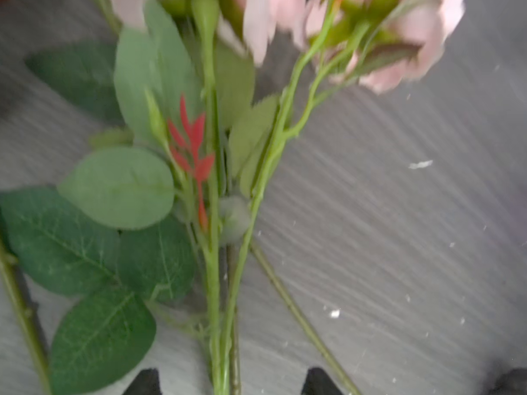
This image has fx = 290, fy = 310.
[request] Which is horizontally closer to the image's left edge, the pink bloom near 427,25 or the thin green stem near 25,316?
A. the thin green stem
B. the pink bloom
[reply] A
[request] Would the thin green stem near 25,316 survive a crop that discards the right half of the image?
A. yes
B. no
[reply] A
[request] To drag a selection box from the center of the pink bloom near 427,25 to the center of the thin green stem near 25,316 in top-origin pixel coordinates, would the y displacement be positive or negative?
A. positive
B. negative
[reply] A
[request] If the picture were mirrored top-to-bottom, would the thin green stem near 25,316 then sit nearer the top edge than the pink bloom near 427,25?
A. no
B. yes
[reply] B
